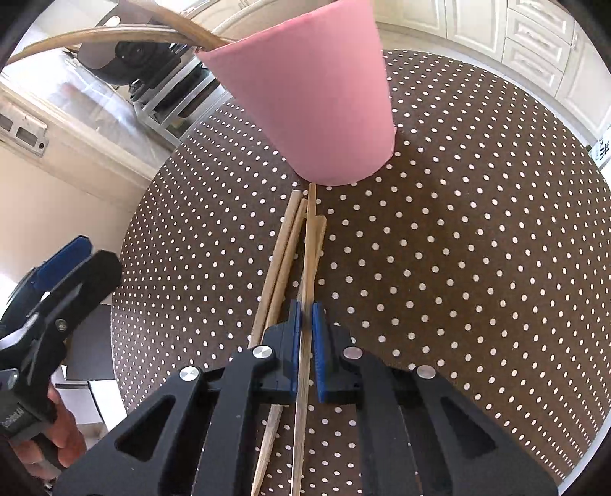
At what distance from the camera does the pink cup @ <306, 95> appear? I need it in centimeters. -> 7.6cm
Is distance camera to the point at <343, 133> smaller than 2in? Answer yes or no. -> no
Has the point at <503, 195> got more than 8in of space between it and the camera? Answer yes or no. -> no
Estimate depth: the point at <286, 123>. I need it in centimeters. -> 9.3cm
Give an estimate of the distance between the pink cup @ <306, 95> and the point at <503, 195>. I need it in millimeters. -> 131mm
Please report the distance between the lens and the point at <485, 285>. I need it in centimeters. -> 10.2cm
